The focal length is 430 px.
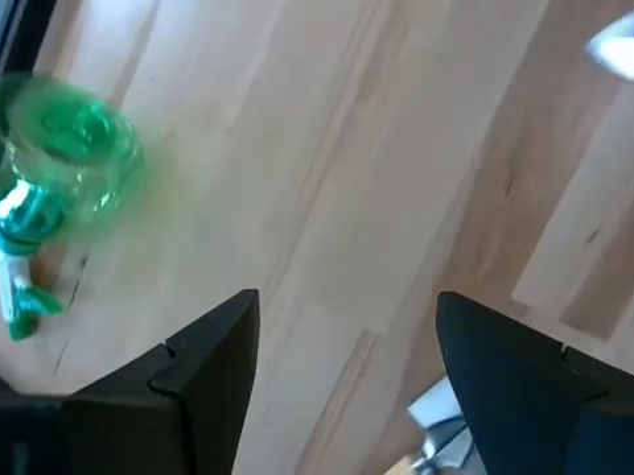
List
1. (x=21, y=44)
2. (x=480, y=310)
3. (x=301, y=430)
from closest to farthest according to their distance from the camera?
(x=480, y=310), (x=301, y=430), (x=21, y=44)

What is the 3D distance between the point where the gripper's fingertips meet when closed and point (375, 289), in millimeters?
119

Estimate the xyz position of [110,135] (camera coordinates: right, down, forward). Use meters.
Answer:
(-0.119, -0.059, 0.242)

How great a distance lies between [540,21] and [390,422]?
0.691 feet

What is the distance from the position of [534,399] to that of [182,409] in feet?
0.177

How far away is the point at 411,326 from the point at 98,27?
290 mm

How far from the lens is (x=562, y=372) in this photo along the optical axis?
2.57 inches

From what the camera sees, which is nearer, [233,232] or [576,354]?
[576,354]

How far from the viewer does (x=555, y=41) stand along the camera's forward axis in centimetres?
20.1

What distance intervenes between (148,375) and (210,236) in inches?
7.95

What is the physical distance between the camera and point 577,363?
6.8 cm

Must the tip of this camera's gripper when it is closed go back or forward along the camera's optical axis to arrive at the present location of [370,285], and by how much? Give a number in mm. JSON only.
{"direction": "forward", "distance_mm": 117}

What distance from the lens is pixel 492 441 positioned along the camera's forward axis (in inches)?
3.23

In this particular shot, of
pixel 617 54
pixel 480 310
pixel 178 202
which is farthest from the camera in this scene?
pixel 178 202

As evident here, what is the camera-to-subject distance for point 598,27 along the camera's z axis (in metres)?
0.196

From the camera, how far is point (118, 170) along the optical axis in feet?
0.785

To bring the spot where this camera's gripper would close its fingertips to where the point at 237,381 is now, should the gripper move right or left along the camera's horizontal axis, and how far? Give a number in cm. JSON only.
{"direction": "left", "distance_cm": 2.4}

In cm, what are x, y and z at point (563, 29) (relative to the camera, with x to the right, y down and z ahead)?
(11.5, -9.7, 20.1)

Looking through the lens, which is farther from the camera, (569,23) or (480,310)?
(569,23)

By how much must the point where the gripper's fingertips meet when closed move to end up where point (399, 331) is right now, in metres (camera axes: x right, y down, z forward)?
(0.035, 0.029, 0.112)

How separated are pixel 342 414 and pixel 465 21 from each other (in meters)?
0.213

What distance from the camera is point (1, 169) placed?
8.20 inches

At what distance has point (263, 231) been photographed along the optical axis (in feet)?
0.816

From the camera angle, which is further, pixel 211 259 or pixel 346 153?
pixel 211 259

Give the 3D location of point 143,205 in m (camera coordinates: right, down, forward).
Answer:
(-0.114, -0.021, 0.278)

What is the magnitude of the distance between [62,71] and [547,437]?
0.360m

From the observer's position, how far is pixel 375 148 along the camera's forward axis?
0.228 meters
